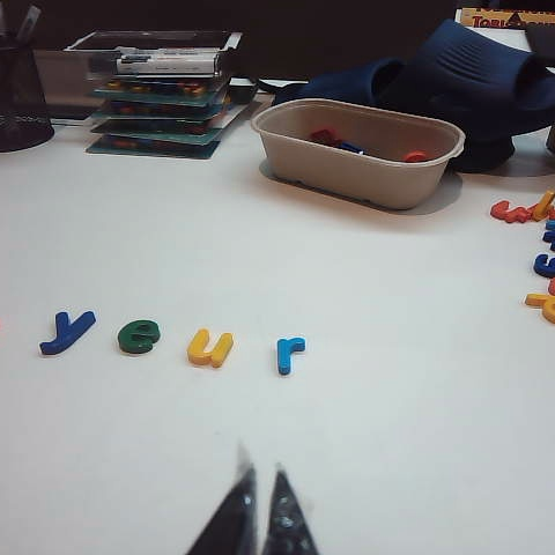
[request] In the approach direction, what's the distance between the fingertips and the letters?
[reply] 18.1 cm.
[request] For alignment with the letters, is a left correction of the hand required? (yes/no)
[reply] Yes.
